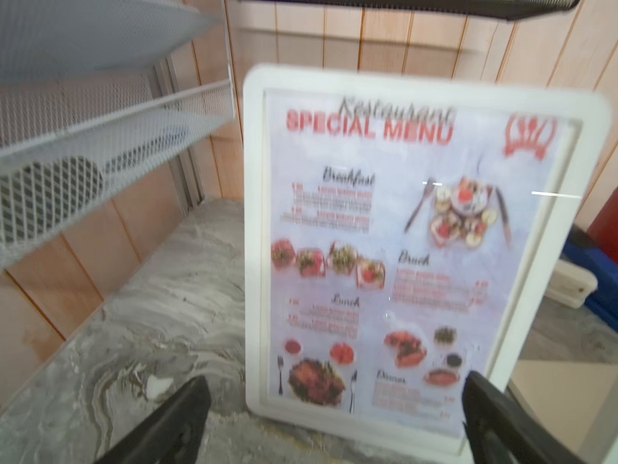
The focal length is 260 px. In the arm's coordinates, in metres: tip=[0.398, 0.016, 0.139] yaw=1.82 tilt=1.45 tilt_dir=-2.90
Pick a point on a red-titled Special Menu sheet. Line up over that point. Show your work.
Red-titled Special Menu sheet: pixel (392, 240)
Spot straight below the gripper: below the image
Offset right in the image ~ 0.030 m
Offset up in the image ~ 0.065 m
Image right, in the arm's axes = (cos(yaw), sin(yaw)) = (cos(1.82), sin(1.82)) = (-0.247, 0.969)
Image up, in the arm's axes = (-sin(yaw), cos(yaw)) = (-0.969, -0.247)
Move = offset right * image right + offset up * image up = 0.030 * (-0.247, 0.969) + 0.065 * (-0.969, -0.247) = (-0.070, 0.013) m
New position = tip + move = (0.398, 0.016) + (-0.070, 0.013) = (0.328, 0.029) m
Distance to move = sqrt((-0.070)**2 + 0.013**2) = 0.071 m
Lined up to begin with (within 0.02 m)? 0.071 >= 0.02, so no
